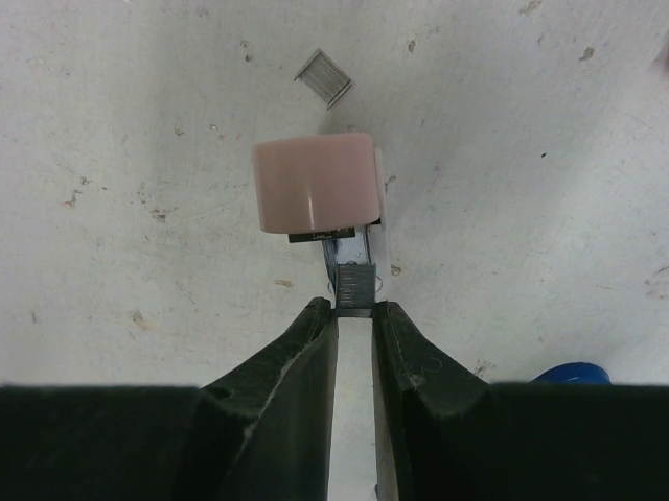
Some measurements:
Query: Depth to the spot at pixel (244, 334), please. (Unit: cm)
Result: Its depth is about 20 cm.
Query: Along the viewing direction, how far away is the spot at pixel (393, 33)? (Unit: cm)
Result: Around 12 cm.
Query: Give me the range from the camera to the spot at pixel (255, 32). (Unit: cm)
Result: Close to 13 cm.
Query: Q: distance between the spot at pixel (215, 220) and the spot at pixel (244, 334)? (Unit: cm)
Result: 6 cm
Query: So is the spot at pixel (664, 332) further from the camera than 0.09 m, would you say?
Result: yes
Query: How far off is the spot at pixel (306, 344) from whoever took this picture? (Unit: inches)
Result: The camera is 4 in from the spot at pixel (306, 344).
